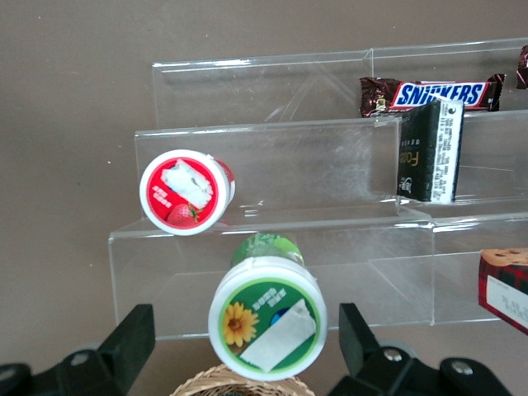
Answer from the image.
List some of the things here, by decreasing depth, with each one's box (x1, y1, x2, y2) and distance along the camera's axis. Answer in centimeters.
Snickers chocolate bar: [361, 74, 505, 117], 32.6 cm
clear acrylic display stand: [109, 39, 528, 338], 23.3 cm
red cookie box: [478, 248, 528, 335], 20.0 cm
green lidded gum bottle: [208, 233, 328, 381], 14.0 cm

